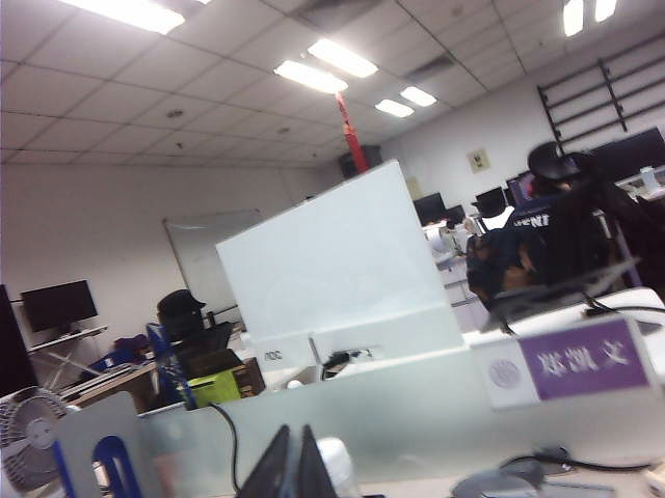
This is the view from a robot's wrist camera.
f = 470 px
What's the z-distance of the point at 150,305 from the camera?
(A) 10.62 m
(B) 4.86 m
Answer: B
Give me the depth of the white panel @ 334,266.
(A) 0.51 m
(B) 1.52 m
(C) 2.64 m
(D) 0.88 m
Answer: D
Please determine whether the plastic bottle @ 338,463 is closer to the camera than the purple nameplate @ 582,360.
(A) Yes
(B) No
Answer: A
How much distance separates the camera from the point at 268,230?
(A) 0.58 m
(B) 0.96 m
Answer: B
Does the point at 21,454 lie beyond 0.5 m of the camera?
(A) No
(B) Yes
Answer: B
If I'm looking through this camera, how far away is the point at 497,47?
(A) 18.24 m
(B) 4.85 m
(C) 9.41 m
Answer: B
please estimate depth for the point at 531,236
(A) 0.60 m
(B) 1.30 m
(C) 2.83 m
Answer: C
